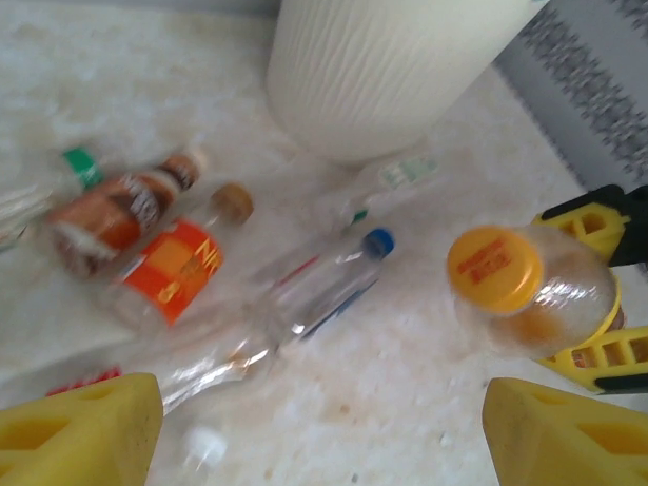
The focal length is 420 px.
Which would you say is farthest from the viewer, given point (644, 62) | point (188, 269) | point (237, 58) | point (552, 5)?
point (552, 5)

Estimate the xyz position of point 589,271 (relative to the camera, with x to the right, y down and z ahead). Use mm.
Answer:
(105, 11, 164)

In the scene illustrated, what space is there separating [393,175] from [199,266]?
235 millimetres

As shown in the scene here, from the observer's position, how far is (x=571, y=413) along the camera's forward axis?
0.073m

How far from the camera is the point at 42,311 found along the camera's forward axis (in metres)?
0.326

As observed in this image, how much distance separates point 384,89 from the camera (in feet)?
1.338

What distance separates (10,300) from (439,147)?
0.539 meters

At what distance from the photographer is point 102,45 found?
0.476m

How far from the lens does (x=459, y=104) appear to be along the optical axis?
2.232 ft

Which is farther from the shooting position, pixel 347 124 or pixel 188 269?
pixel 347 124

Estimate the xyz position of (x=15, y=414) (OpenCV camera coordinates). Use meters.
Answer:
(-0.053, 0.030, 0.070)

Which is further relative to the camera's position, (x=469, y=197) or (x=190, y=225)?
(x=469, y=197)

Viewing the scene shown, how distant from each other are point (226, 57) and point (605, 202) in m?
0.482

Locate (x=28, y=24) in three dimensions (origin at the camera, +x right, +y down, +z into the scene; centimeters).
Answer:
(-32.8, -24.3, 45.4)

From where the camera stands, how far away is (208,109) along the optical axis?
0.487 meters

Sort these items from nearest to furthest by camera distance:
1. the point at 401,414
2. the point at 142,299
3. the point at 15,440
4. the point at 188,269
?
1. the point at 15,440
2. the point at 142,299
3. the point at 188,269
4. the point at 401,414

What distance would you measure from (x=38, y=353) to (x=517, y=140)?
70.7 centimetres

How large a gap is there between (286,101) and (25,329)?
0.343m

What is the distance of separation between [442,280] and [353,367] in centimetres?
16.0

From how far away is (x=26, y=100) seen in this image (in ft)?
1.343

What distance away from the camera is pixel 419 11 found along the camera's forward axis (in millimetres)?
334

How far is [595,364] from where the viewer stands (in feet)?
0.622

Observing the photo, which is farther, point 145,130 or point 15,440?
point 145,130
